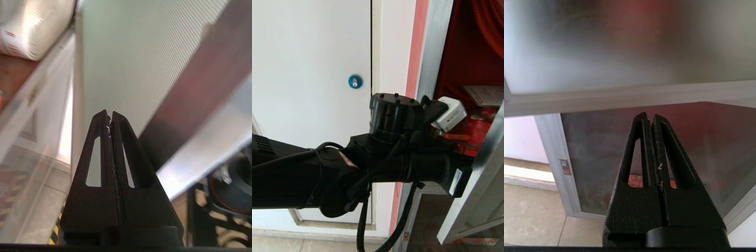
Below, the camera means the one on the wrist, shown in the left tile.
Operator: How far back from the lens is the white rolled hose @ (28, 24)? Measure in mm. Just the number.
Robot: 401
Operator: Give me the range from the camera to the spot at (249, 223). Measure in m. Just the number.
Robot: 0.48
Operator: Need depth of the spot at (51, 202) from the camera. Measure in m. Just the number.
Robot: 1.41
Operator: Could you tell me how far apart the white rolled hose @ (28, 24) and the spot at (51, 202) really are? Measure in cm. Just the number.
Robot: 126
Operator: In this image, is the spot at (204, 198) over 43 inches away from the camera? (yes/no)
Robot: no
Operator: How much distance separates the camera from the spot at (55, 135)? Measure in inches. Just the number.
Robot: 37
